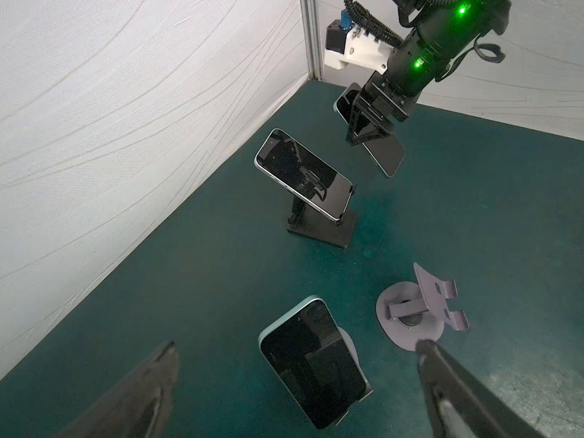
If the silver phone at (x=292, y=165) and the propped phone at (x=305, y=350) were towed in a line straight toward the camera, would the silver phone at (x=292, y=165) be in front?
No.

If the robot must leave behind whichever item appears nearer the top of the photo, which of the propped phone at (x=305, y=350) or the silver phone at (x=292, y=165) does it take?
The propped phone.

